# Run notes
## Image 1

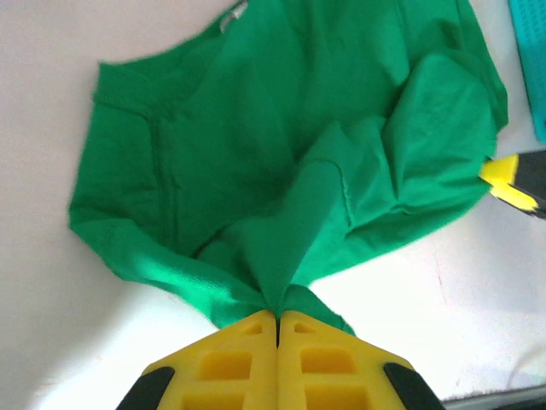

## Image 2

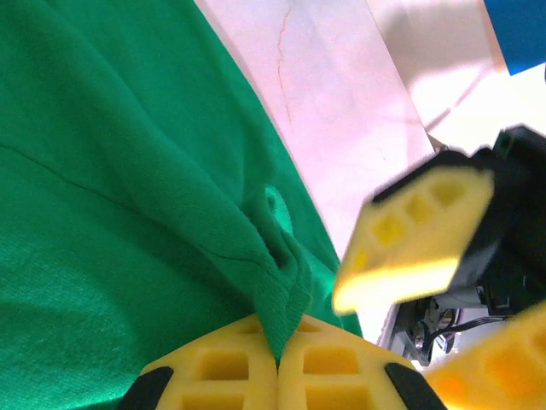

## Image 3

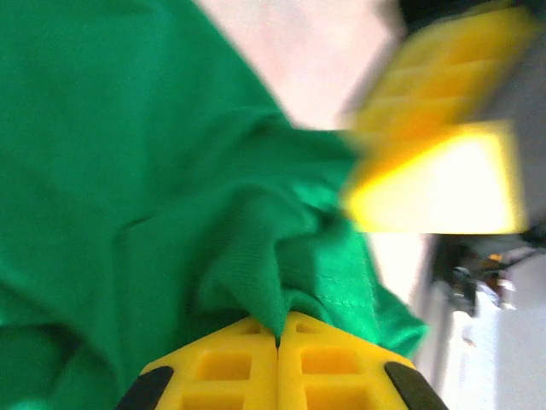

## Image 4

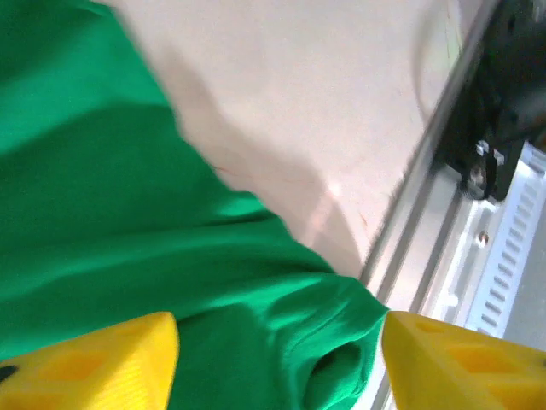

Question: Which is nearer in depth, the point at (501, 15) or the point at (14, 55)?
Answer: point at (14, 55)

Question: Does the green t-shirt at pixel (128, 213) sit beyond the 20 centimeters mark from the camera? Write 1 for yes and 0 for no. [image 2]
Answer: 0

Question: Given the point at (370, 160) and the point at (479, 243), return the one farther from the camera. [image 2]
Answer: point at (370, 160)

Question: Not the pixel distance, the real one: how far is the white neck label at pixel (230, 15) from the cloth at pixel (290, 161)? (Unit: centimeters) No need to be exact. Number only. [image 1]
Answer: 13

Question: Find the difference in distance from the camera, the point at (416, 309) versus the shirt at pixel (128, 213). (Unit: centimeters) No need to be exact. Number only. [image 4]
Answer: 7

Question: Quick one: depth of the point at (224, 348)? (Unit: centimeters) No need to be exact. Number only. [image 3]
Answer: 7

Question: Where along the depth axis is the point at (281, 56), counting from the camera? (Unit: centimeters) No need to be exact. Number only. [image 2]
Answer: 32

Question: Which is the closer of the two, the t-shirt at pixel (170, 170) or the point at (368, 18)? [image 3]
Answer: t-shirt at pixel (170, 170)

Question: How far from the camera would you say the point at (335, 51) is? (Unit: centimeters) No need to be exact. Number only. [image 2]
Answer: 40

